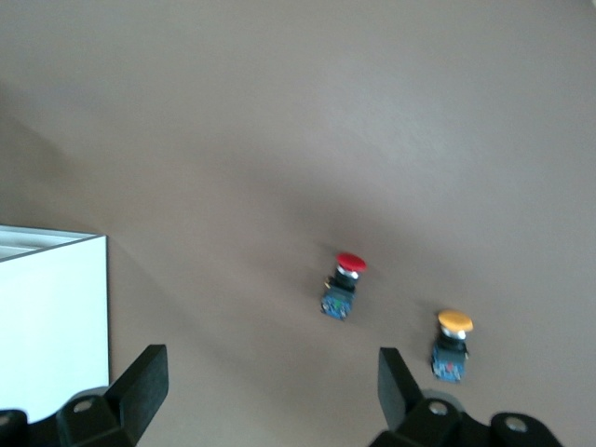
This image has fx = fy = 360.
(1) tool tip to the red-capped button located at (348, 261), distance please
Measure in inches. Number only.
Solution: 11.4
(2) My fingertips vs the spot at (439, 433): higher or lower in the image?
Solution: higher
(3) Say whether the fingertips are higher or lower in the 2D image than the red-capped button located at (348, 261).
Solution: lower
